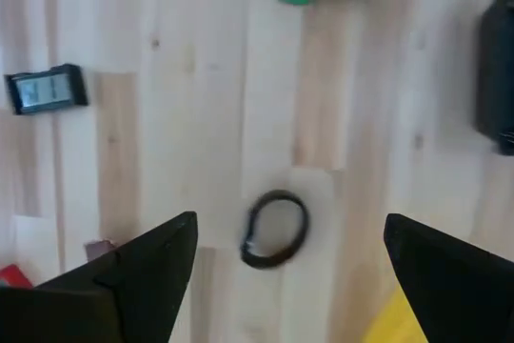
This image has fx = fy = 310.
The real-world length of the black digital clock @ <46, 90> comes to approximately 2.6 inches.
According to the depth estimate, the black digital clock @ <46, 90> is 10.5 inches from the camera.
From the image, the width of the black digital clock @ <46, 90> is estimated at 1.3 inches.
